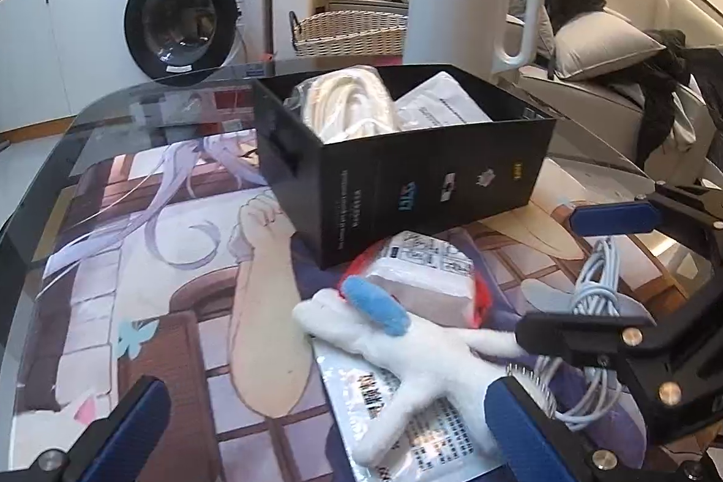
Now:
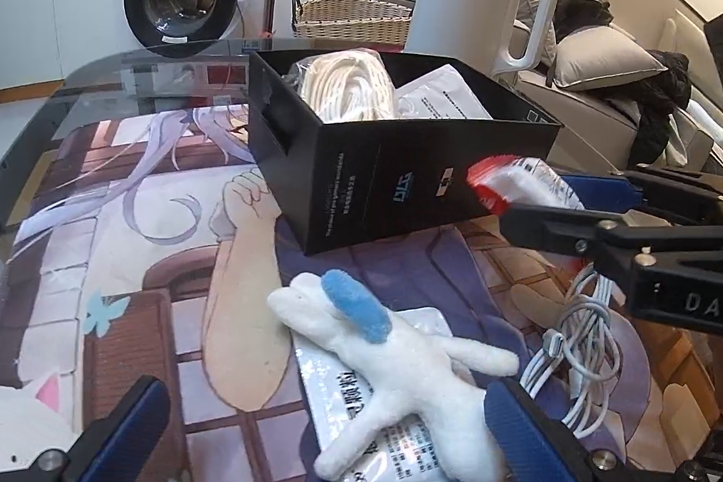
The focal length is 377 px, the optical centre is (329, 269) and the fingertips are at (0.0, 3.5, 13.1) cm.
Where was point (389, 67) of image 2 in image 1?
[386, 80]
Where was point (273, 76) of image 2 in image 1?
[275, 103]
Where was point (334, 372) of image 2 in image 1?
[355, 375]
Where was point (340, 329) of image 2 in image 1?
[363, 330]
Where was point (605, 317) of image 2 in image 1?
[614, 301]
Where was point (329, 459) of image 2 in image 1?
[354, 456]
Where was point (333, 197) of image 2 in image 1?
[341, 212]
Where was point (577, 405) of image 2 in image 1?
[590, 390]
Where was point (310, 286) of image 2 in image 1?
[330, 298]
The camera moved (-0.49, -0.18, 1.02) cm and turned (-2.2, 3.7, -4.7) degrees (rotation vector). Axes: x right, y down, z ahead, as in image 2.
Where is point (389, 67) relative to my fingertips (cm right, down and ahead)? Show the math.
Match in image 1: (386, 80)
Lens distortion: too large to triangulate
Estimated depth ≈ 25.0 cm
Right of the camera ≈ 4.5 cm
Down from the camera ≈ -15.1 cm
From the fingertips = (right, down, depth) - fingertips = (4.5, -15.1, 25.0) - (0.0, 3.5, 13.1) = (4.5, -18.6, 11.9) cm
Between the fingers? no
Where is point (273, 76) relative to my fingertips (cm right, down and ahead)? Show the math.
Match in image 1: (275, 103)
Lens distortion: too large to triangulate
Estimated depth ≈ 17.8 cm
Right of the camera ≈ -2.9 cm
Down from the camera ≈ -10.1 cm
From the fingertips = (right, down, depth) - fingertips = (-2.9, -10.1, 17.8) - (0.0, 3.5, 13.1) = (-2.9, -13.6, 4.7) cm
Between the fingers? no
